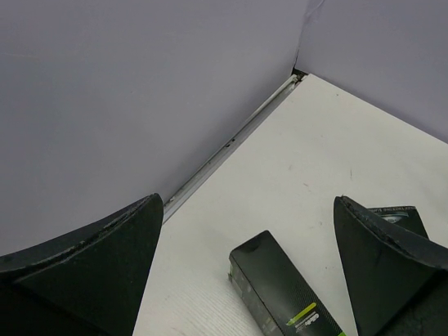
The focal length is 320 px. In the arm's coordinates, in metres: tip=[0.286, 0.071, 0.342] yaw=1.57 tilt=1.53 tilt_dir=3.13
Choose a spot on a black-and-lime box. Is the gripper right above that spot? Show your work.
Black-and-lime box: pixel (297, 324)
Where the gripper would land: (231, 328)
Gap right in the picture ≈ 0.066 m
Gap up in the picture ≈ -0.010 m
Picture right, in the arm's axes = (cos(yaw), sin(yaw)) = (cos(1.57), sin(1.57)) = (0.001, 1.000)
Picture up, in the arm's axes = (-sin(yaw), cos(yaw)) = (-1.000, 0.001)
Move = gap right · picture right + gap up · picture up = 0.066 · (0.001, 1.000) + (-0.010) · (-1.000, 0.001) = (0.010, 0.066) m
Target = tip + move = (0.286, 0.071) + (0.010, 0.066) = (0.296, 0.137) m
Distance to move = √(0.010² + 0.066²) = 0.067 m
Lined up (within 0.02 m)? 0.067 ≥ 0.02, so no
